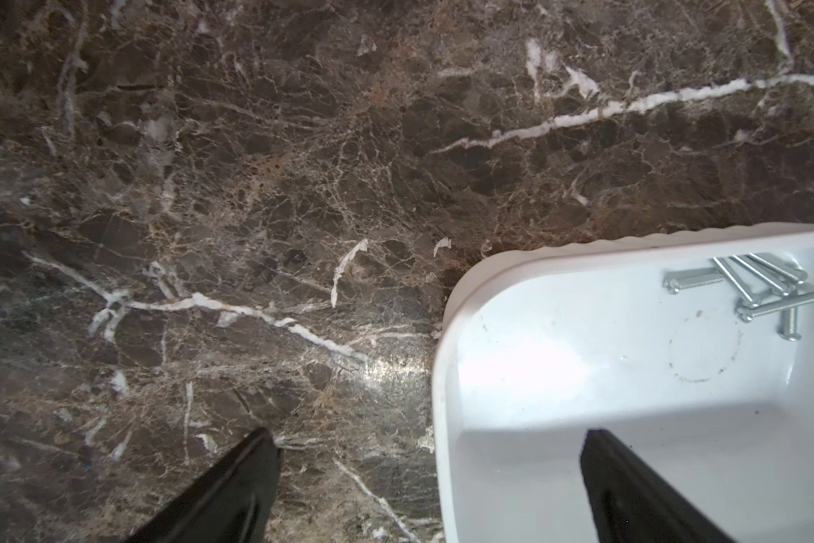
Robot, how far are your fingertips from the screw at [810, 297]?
250 mm

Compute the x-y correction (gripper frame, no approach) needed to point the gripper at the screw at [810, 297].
226 mm to the right / 20 mm down

